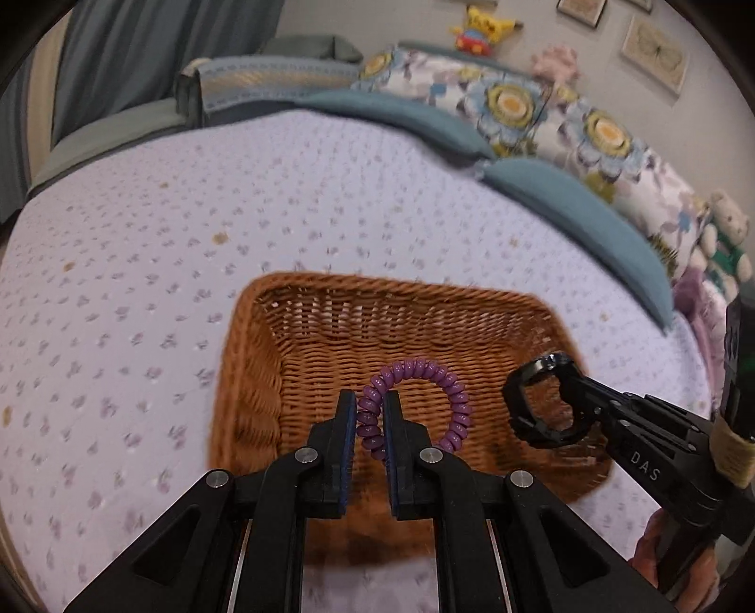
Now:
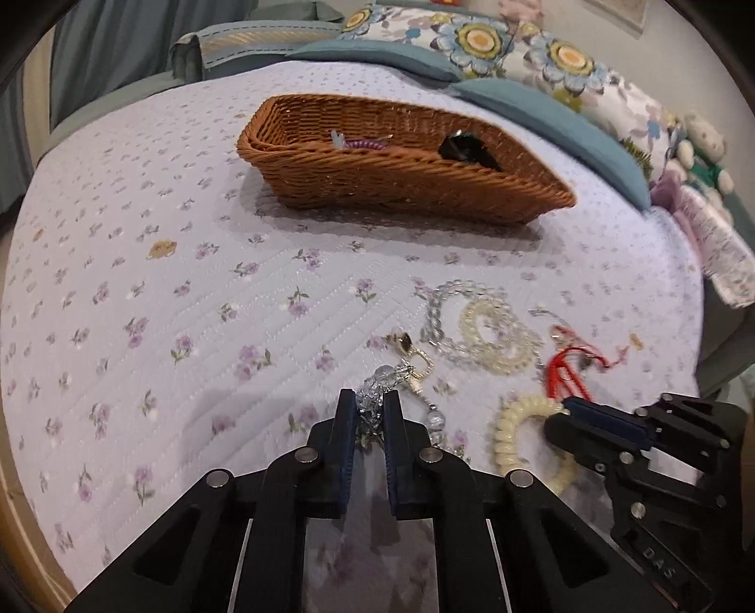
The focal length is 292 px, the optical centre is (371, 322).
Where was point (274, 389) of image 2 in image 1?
out of view
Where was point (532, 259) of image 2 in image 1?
hidden
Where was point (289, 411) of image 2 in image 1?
out of view
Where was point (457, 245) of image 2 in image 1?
hidden
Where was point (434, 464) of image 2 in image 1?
on the gripper
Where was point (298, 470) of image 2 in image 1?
on the gripper
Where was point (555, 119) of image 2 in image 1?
[589, 218]
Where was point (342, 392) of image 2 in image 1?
on the gripper
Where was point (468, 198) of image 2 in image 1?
hidden
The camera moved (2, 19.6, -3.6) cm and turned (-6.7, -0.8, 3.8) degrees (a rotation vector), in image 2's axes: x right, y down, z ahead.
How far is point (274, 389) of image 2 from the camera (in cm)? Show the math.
Same point in image 1: out of view, so can't triangulate
Depth by eye ≈ 12.2 cm
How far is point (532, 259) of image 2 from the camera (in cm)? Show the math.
Same point in image 1: hidden, so can't triangulate
Depth by eye ≈ 22.6 cm
